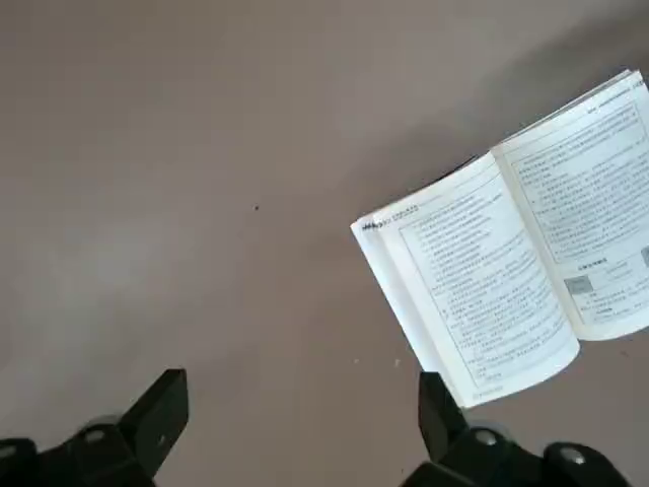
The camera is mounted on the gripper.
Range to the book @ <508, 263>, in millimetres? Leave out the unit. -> 391
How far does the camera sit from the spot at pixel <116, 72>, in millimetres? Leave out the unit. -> 369
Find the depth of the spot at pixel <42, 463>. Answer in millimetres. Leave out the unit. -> 95
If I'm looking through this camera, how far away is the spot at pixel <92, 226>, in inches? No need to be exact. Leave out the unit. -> 15
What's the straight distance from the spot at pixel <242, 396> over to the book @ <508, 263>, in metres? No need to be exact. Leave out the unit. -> 0.31
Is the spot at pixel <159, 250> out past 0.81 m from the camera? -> no
